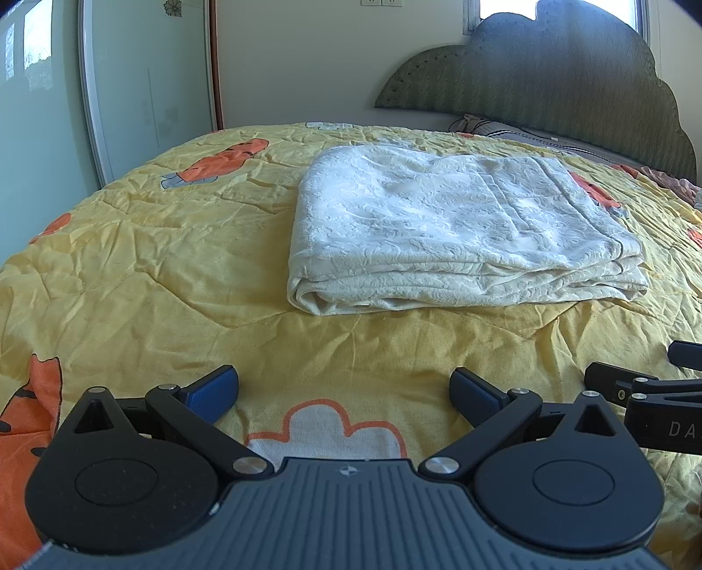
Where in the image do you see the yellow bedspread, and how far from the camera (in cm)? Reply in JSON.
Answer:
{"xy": [154, 272], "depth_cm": 20.3}

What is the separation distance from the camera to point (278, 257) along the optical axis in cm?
22.1

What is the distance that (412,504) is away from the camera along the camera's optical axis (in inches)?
1.95

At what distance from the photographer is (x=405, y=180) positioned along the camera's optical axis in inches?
10.79

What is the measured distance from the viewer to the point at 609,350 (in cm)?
15.2

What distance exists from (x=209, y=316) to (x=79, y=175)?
0.83 meters

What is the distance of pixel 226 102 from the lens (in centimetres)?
125.3

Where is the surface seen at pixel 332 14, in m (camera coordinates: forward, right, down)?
(0.985, -0.059, -1.164)

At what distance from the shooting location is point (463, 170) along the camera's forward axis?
296mm

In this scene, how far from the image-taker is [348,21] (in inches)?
39.44

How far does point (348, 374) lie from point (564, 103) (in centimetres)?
161.2

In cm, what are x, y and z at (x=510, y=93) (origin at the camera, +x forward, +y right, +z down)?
(108.3, 70.5, -86.5)

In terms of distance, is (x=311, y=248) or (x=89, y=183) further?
(x=89, y=183)

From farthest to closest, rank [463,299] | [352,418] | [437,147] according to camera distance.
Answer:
[437,147], [463,299], [352,418]

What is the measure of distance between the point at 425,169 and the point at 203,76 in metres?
1.33

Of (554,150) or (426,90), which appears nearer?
(554,150)

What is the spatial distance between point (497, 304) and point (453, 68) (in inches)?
52.96

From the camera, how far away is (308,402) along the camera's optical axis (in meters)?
0.13
